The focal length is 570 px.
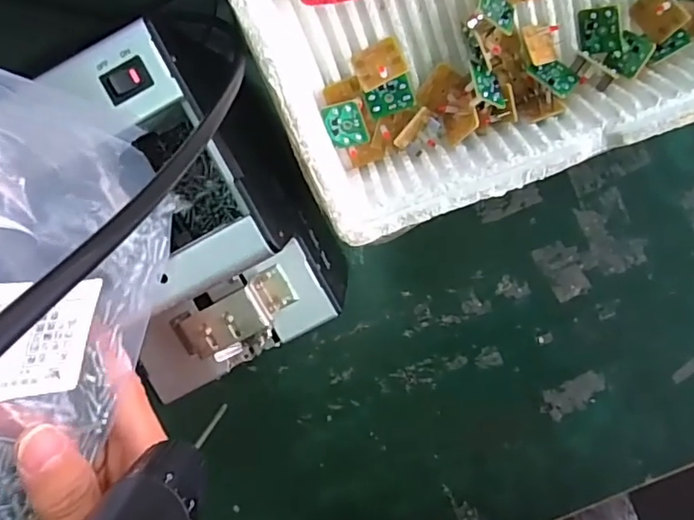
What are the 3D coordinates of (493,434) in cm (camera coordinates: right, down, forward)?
(10.9, 12.9, 43.5)

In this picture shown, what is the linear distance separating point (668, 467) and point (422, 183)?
289 mm

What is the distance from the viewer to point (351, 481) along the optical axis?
45.3cm

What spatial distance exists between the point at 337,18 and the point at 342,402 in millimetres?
270

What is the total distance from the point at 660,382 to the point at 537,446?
101mm

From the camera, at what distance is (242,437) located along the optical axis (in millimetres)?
447

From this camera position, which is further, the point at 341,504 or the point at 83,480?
the point at 341,504

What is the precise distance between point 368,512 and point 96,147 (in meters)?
0.353

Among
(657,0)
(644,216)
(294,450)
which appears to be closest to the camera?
(657,0)

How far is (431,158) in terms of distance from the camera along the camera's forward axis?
1.172ft

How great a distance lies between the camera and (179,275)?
27.3 centimetres

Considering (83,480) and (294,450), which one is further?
(294,450)

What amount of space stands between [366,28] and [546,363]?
10.54 inches

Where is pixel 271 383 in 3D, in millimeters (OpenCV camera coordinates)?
(-56, 91, 437)

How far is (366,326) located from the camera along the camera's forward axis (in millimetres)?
424

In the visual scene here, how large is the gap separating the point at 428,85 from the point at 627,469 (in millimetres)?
319

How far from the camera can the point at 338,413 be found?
0.436 m

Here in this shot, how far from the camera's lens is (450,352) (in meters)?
0.423

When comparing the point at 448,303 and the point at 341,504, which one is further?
the point at 341,504

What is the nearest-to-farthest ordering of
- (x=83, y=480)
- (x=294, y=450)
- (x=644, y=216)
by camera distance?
(x=83, y=480) → (x=644, y=216) → (x=294, y=450)

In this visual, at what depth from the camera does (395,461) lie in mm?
444

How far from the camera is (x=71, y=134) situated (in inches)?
8.83

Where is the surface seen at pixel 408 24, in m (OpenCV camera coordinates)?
(0.037, -0.142, 0.332)
